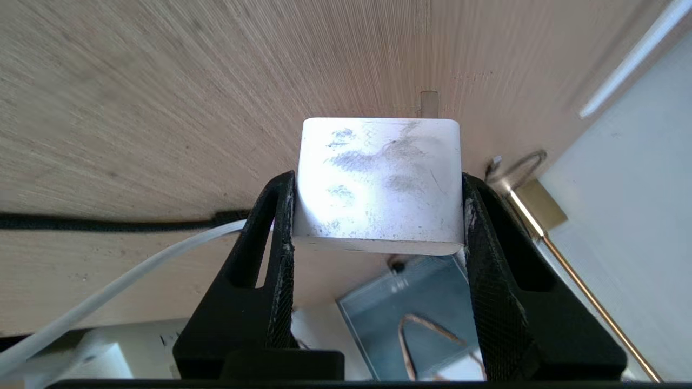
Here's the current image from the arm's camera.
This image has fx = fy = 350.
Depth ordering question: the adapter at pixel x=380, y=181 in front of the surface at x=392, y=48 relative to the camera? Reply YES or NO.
YES
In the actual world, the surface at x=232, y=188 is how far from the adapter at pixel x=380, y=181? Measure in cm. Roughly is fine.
9 centimeters
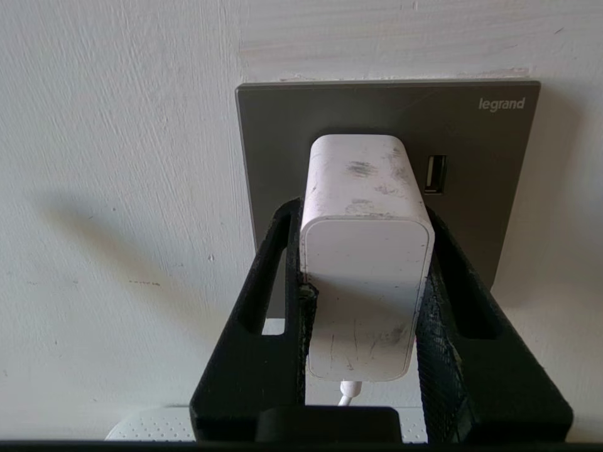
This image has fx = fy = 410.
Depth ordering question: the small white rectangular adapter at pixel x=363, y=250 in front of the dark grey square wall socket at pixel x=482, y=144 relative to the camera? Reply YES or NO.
YES
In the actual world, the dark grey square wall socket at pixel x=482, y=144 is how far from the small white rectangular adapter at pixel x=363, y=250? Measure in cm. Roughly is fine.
5 centimeters
